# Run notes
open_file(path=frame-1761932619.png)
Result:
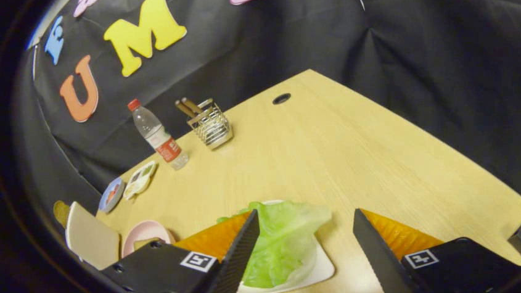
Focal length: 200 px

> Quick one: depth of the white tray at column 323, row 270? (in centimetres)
14.8
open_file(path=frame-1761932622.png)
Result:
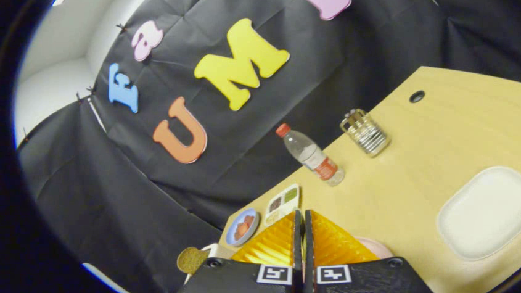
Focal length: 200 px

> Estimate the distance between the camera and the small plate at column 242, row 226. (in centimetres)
74.1
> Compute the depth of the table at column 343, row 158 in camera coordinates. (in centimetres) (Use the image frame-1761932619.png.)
25.5
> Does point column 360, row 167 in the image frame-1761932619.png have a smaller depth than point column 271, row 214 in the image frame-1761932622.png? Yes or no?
yes
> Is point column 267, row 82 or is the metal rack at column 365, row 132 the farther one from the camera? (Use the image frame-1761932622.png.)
point column 267, row 82
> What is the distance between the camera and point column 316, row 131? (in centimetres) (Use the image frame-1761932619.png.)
33.2
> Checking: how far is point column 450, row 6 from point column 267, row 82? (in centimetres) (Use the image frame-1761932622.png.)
92.8
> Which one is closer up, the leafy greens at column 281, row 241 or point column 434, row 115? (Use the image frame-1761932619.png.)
leafy greens at column 281, row 241
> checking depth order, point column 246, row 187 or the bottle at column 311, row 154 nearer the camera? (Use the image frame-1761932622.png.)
bottle at column 311, row 154
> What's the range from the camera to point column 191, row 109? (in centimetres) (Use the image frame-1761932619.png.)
42.6
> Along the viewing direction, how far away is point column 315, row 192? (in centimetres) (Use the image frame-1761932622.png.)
57.9
